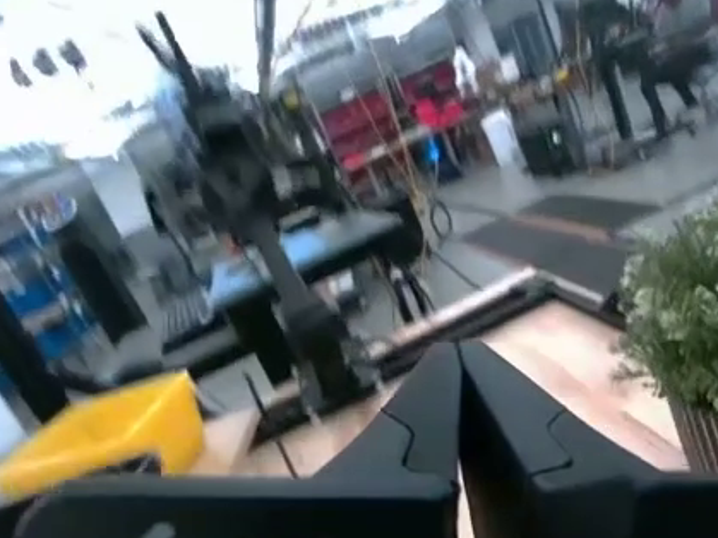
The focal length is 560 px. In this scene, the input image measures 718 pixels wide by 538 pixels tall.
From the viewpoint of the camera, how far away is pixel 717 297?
33.0 centimetres

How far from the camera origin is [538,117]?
4.92m

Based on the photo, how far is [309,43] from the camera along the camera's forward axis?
184.98 inches

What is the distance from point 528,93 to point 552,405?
207.34 inches

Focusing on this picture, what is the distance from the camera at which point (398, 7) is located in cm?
468.6

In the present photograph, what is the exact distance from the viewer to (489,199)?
5015 mm

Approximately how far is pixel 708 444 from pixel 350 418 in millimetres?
519

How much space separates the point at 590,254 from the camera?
3.23 meters

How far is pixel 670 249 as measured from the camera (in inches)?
14.38

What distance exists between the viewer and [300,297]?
84.0cm

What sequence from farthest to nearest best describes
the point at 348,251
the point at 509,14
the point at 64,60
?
1. the point at 509,14
2. the point at 64,60
3. the point at 348,251

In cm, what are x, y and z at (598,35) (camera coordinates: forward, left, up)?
(472.7, -210.8, 205.5)

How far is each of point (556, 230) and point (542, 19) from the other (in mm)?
2105

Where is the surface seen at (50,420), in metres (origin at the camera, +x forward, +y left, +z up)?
(0.805, 0.428, -0.212)

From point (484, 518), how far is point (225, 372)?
4.040 feet

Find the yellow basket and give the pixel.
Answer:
(103, 434)

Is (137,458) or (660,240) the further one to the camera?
(137,458)

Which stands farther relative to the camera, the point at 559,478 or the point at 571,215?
the point at 571,215
